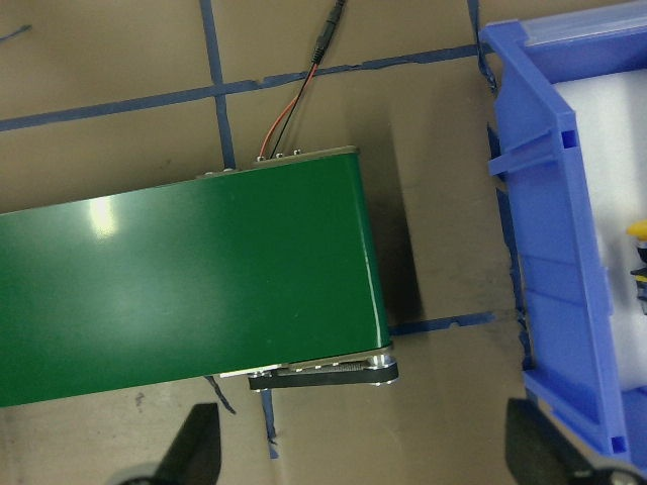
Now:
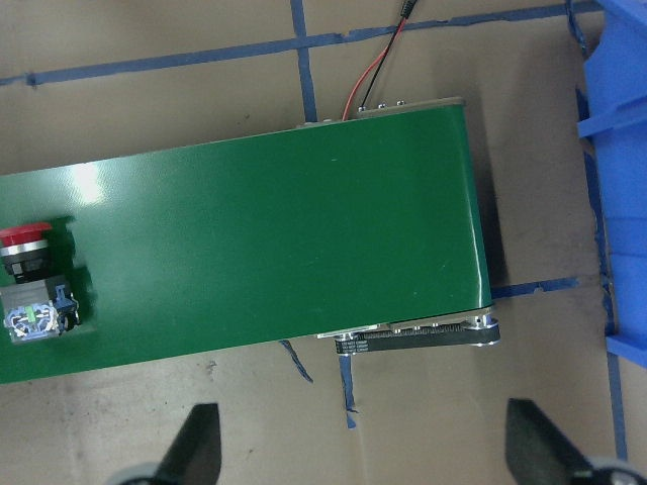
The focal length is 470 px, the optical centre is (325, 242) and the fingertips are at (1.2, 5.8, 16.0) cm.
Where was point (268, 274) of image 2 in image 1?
[178, 317]
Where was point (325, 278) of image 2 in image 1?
[231, 320]
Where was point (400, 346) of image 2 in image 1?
[306, 383]
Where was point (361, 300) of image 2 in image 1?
[265, 341]
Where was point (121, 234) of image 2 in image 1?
[47, 280]
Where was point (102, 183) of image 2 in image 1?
[25, 232]
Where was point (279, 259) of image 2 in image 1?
[189, 302]
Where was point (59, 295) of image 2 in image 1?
out of view
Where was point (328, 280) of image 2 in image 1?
[233, 322]
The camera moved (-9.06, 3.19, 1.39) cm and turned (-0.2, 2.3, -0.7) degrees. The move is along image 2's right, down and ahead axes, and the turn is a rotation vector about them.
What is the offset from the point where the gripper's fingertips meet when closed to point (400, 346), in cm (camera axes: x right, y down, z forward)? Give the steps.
Match in image 1: (306, 383)
Lens distortion: small
Without the rotation = (306, 383) rotated by (0.2, -2.3, 0.7) degrees = (285, 381)
Shift in x = 285 - 400 = -115 px
Pixels from centre = 285 - 325 = -40 px
Depth = (focal length · move right - pixels from centre · move ahead) / shift = (470 · (-9.06) - (-40) · 1.39) / (-115) = (-4258.2 - (-55.6)) / (-115) = -4202.6 / (-115) = 36.5 cm
Right of the camera = (x - centre x) · depth / focal length = (400 - 325) · 36.5 / 470 = 5.8 cm
Down from the camera = (y - centre y) · depth / focal length = (346 - 242) · 36.5 / 470 = 8.1 cm
From the fingertips = (right, down, depth) - fingertips = (5.8, 8.1, 36.5) - (1.2, 5.8, 16.0) = (4.6, 2.3, 20.5) cm
Would closing now pinch that exact spot? no
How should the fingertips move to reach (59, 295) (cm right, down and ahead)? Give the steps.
Match in image 1: out of view, so can't triangulate
Estimated depth ≈ 32.8 cm
Right of the camera = (x - centre x) · depth / focal length = (59 - 325) · 32.8 / 470 = -18.6 cm
Down from the camera = (y - centre y) · depth / focal length = (295 - 242) · 32.8 / 470 = 3.7 cm
From the fingertips = (right, down, depth) - fingertips = (-18.6, 3.7, 32.8) - (1.2, 5.8, 16.0) = (-19.8, -2.1, 16.8) cm
Would closing now pinch that exact spot? no
